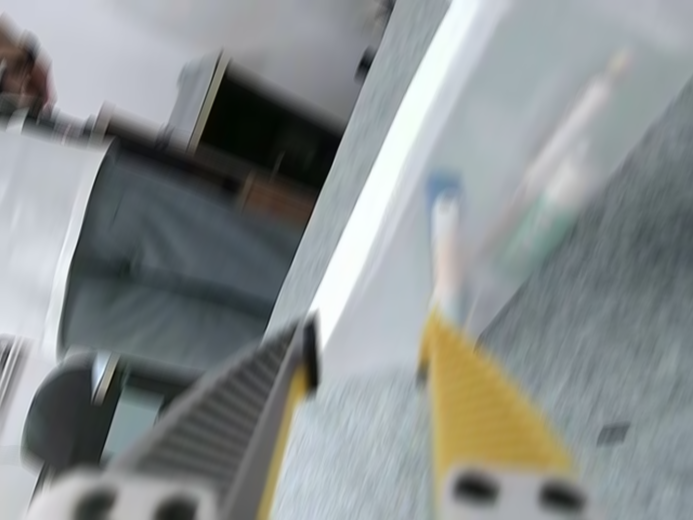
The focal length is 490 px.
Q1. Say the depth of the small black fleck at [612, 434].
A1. It's 224 mm away.

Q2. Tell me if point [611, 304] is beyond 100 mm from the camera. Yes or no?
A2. Yes

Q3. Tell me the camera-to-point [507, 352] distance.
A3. 286 mm, roughly.

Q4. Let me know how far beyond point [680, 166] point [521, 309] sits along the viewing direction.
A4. Roughly 51 mm.

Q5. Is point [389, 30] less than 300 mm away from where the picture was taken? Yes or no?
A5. No

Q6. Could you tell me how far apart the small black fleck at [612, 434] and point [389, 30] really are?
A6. The distance is about 482 mm.

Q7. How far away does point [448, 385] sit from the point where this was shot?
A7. 105 mm.

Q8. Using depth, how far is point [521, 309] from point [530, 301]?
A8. Roughly 7 mm.

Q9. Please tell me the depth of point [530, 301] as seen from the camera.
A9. The camera is 284 mm from point [530, 301].

